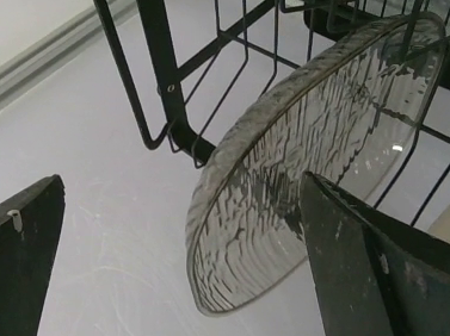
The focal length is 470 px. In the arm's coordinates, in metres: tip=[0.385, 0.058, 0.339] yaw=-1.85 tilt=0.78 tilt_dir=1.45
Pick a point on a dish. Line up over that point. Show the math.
Dish: at (324, 134)
Going straight down, the gripper lands at: (211, 154)
Error right in the picture ≈ 0.014 m
Error up in the picture ≈ -0.046 m, ignoring height (the point only appears above the landing spot because of the viewpoint)
Picture right, in the arm's axes = (cos(yaw), sin(yaw)) = (cos(-1.85), sin(-1.85)) = (-0.276, -0.961)
Picture up, in the arm's axes = (-sin(yaw), cos(yaw)) = (0.961, -0.276)
Move = error right · picture right + error up · picture up = 0.014 · (-0.276, -0.961) + (-0.046) · (0.961, -0.276) = (-0.048, -0.001) m
Goal = tip + move = (0.385, 0.058) + (-0.048, -0.001) = (0.337, 0.057) m
Distance to move = √((-0.048)² + (-0.001)²) = 0.048 m
Lined up before moving (within 0.02 m)? 0.048 ≥ 0.02, so no
